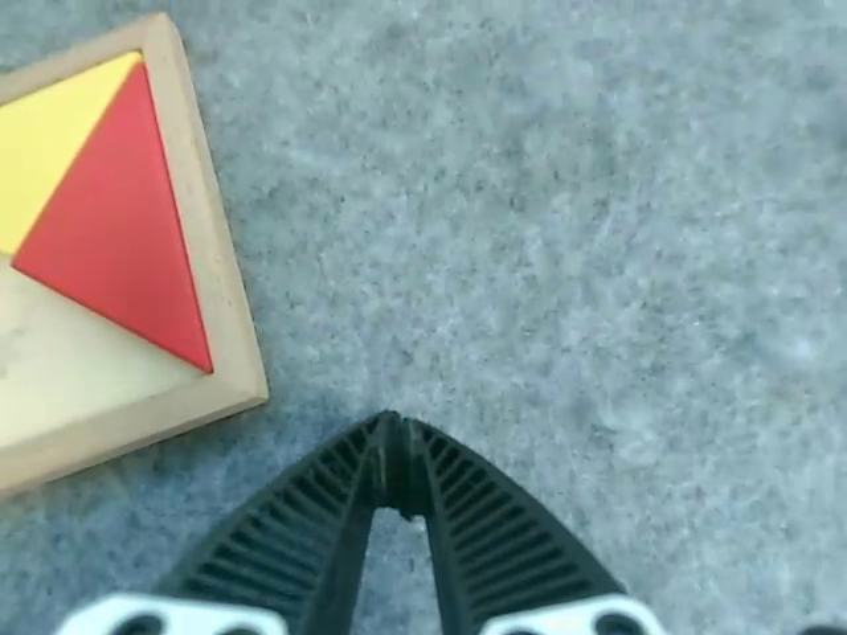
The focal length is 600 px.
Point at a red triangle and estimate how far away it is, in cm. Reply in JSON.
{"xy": [103, 244], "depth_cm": 15.7}
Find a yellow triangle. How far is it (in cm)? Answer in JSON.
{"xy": [45, 126], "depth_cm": 17.0}
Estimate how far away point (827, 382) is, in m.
0.133
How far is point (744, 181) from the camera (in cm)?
14.6
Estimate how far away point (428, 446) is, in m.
0.116
